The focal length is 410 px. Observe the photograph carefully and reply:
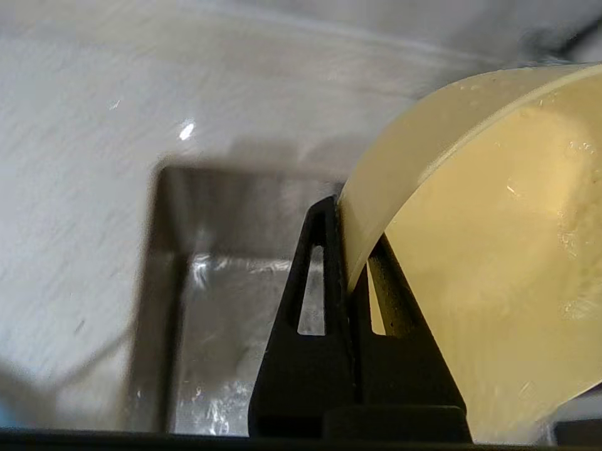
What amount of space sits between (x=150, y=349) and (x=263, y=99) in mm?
202

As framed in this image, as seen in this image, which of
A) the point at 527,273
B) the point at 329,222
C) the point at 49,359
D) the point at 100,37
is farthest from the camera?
the point at 100,37

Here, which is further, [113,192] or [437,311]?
[113,192]

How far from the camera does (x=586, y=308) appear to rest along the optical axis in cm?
14.3

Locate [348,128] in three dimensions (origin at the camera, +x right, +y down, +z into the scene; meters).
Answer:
(0.040, -0.081, 0.338)

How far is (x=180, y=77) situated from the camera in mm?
310

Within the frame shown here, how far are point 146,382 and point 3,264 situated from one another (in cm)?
11.0

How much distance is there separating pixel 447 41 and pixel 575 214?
0.863 ft

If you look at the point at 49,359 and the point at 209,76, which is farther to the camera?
the point at 209,76

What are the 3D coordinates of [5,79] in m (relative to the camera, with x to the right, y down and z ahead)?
(-0.200, -0.099, 0.274)

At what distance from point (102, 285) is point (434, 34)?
32.8 cm

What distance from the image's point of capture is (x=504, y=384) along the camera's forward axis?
0.14 m

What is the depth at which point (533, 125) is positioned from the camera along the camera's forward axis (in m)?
0.14

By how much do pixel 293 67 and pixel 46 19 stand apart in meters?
0.19

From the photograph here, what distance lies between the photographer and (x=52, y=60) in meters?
0.29

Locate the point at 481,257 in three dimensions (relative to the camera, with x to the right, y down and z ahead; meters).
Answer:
(0.072, 0.012, 0.162)

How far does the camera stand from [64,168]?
0.27 m

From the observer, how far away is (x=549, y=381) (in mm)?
138

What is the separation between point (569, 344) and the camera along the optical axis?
0.465 feet

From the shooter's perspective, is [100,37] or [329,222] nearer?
[329,222]

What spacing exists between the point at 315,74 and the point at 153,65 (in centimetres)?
13.0

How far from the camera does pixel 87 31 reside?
11.89 inches

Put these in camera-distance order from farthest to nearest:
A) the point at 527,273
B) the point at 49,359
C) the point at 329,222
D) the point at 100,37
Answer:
the point at 100,37, the point at 49,359, the point at 527,273, the point at 329,222
